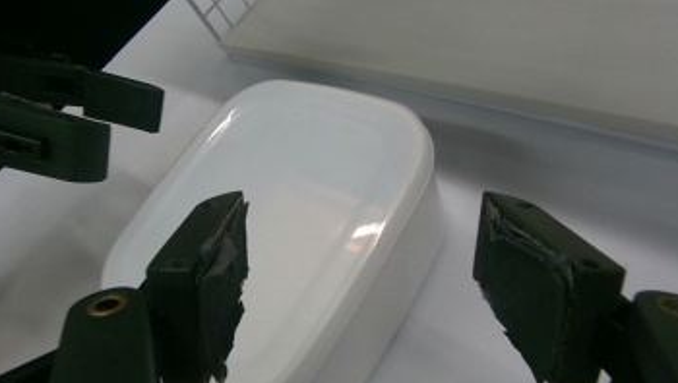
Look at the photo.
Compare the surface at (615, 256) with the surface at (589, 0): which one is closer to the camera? surface at (615, 256)
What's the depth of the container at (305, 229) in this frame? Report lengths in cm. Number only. 14.6
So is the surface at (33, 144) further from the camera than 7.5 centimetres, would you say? yes
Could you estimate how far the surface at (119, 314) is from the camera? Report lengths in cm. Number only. 6.3
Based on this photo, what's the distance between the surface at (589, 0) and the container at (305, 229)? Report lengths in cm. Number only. 18.8
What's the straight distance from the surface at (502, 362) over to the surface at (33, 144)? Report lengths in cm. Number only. 18.7
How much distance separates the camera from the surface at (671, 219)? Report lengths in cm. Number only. 16.2
